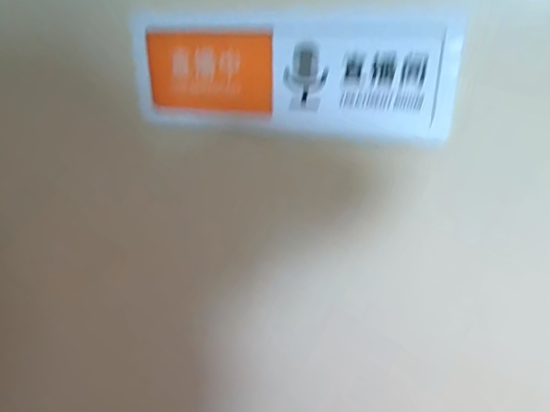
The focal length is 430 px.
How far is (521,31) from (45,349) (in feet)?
1.904

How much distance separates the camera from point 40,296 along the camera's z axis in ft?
1.454

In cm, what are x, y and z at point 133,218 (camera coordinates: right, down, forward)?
(-15.9, 1.4, 48.1)

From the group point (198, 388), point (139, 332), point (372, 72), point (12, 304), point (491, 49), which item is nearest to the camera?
point (372, 72)

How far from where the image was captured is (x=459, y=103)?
1.146 feet

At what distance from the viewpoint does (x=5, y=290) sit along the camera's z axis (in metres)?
0.400

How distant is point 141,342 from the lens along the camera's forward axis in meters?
0.620

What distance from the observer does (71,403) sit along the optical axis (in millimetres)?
587

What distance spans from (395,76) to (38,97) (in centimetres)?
19.0

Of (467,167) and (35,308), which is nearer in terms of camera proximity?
(467,167)

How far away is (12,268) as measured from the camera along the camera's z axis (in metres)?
0.379

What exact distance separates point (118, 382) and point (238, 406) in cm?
23.3

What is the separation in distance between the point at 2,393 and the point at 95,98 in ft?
1.332

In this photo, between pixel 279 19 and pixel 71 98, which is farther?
pixel 71 98

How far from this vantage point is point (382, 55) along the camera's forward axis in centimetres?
23.4

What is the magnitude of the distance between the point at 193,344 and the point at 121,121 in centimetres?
43.4

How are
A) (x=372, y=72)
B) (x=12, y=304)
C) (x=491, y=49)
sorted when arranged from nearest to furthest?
(x=372, y=72) → (x=491, y=49) → (x=12, y=304)

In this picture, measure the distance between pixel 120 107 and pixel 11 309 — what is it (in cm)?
24.4

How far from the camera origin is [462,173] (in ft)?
1.274

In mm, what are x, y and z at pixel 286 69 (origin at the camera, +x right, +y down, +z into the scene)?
(7, -80, 252)

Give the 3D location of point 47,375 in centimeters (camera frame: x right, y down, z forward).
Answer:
(-28.6, 21.4, 53.8)

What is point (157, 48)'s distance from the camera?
0.903ft

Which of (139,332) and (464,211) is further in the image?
(139,332)
